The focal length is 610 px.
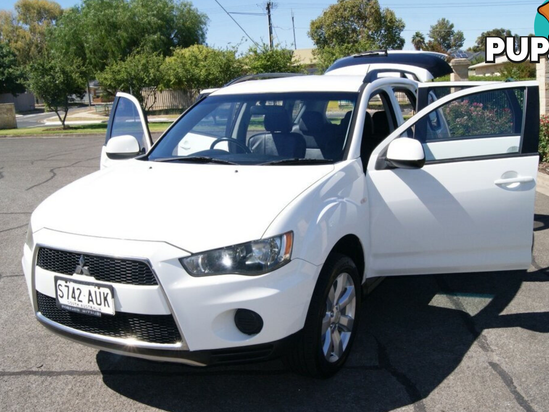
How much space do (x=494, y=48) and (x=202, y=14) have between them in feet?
117

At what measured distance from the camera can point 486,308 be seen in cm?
479

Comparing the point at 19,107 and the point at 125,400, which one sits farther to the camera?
the point at 19,107

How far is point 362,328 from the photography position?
448 cm

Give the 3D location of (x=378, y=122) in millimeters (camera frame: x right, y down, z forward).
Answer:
(902, -727, 5247)

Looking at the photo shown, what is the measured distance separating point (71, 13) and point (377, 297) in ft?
159

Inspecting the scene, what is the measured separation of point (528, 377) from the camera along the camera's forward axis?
3652mm

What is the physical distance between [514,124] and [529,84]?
0.80m

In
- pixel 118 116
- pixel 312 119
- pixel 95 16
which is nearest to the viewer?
pixel 312 119

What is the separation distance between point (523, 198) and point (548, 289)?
1334 millimetres

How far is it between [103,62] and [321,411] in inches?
1817

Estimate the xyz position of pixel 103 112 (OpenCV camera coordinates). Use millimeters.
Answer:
(-13923, -7638, 49588)

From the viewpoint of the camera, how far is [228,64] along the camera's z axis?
33.3 metres

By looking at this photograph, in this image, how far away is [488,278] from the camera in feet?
18.2

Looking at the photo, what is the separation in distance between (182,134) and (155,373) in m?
1.94

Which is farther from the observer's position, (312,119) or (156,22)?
(156,22)

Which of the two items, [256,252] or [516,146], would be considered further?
[516,146]

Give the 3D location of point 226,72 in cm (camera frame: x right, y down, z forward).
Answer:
(-268, -739, 3359)

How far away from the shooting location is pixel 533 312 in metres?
4.66

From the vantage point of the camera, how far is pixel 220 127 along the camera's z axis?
5128mm

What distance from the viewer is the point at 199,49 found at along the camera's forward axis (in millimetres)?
42366

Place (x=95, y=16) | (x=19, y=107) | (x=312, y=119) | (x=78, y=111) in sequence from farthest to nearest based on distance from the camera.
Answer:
(x=19, y=107), (x=78, y=111), (x=95, y=16), (x=312, y=119)

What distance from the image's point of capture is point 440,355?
398 centimetres
